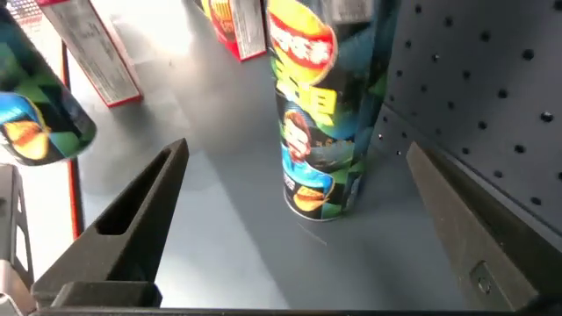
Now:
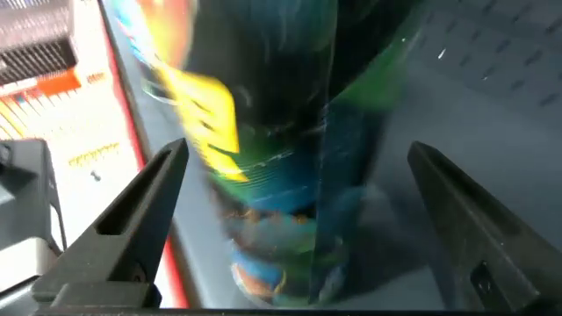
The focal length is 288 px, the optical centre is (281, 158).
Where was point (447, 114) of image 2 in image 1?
hidden
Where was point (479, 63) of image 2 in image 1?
hidden
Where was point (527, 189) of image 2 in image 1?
[358, 238]
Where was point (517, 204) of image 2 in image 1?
[347, 252]
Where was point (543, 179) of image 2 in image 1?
[373, 230]
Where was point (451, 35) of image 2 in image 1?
hidden
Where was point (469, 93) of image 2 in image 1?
hidden
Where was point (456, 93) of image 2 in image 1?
hidden
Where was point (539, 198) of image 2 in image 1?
[364, 247]
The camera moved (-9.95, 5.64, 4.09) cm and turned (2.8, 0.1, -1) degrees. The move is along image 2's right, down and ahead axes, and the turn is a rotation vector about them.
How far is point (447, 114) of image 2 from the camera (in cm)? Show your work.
In image 1: hidden, so can't triangulate
Depth by eye ≈ 24.0 cm
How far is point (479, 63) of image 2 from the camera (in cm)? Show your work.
In image 1: hidden, so can't triangulate
Depth by eye ≈ 22.2 cm
